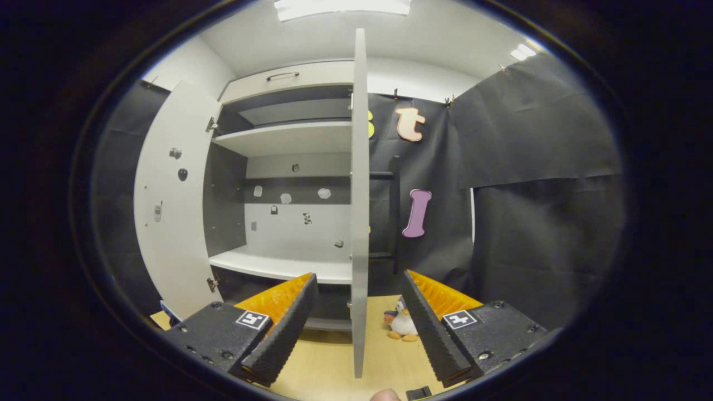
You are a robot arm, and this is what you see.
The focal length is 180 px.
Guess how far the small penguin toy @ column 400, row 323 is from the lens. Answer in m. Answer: 0.508 m
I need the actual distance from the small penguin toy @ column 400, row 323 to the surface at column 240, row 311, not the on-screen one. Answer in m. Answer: 0.662 m
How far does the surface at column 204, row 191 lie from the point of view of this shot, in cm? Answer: 37.0 cm
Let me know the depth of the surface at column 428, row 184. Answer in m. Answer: 0.899 m
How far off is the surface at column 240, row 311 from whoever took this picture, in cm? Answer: 6.4 cm
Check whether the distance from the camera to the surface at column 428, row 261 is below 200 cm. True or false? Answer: True
